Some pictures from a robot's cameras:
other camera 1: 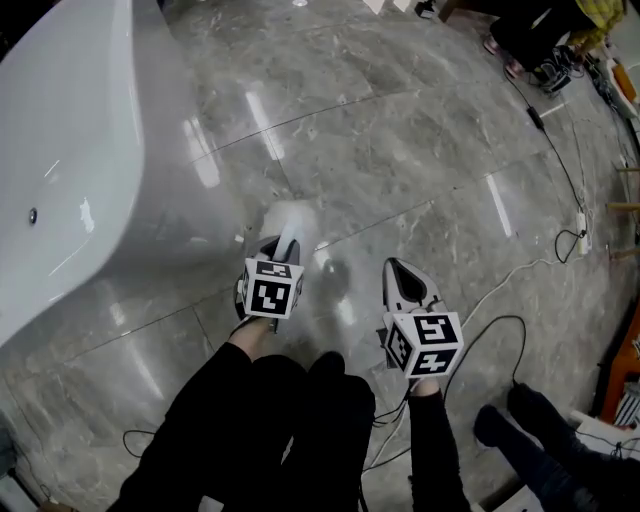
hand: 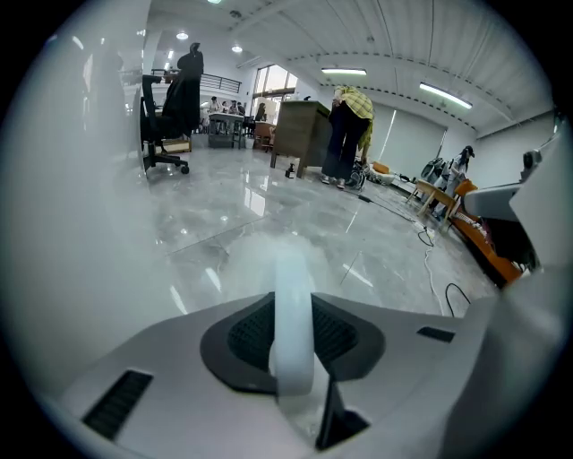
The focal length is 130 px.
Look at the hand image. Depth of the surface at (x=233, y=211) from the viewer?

58.5 centimeters

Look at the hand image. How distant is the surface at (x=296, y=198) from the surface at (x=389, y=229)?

65.7 centimeters

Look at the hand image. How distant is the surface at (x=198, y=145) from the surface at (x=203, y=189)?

273.6 centimeters

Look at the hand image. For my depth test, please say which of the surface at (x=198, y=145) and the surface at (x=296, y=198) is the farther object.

The surface at (x=198, y=145)

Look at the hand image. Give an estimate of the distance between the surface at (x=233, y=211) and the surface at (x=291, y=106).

123.6 centimeters

